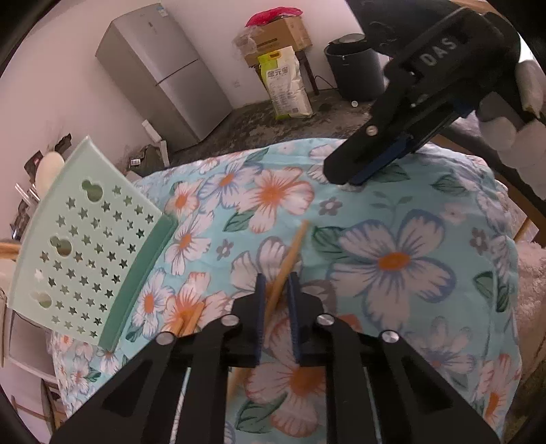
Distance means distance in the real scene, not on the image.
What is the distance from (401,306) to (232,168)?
7.58 inches

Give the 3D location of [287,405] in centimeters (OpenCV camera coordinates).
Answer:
(0.7, 8.9, 7.9)

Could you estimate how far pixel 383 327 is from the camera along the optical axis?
85 millimetres

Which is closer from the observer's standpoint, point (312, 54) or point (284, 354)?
point (284, 354)

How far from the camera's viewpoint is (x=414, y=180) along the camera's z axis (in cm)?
12.2

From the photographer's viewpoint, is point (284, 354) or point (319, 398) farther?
point (284, 354)

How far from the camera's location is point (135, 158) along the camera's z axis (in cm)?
148.5

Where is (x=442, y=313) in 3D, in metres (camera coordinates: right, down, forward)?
(0.084, 0.041, 0.072)

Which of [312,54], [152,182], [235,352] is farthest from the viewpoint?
[312,54]

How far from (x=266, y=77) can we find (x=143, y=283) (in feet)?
4.725

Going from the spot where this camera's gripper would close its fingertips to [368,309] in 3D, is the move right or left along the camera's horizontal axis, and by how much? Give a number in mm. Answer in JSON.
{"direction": "right", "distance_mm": 49}

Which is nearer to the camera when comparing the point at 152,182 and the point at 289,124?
the point at 152,182

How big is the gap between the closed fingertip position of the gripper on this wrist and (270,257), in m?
0.018

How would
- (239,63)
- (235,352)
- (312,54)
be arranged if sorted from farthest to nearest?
(239,63), (312,54), (235,352)

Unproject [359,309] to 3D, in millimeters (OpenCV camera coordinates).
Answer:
(44, 40, 96)

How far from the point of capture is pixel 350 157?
0.328 ft

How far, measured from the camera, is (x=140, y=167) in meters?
1.482

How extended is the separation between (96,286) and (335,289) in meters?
0.209

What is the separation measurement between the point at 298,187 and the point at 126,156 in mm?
2101

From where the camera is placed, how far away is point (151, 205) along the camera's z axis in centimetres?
18.9

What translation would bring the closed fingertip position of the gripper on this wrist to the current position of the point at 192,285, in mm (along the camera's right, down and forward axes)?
(-63, 8, 22)

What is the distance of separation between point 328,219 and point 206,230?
10.4cm

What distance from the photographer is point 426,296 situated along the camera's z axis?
0.081 m

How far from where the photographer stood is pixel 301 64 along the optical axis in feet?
3.966

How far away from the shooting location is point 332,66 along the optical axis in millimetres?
1004

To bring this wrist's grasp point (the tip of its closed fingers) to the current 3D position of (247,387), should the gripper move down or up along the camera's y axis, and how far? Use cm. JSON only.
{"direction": "down", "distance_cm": 5.3}

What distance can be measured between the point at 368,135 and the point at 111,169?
20.0 cm
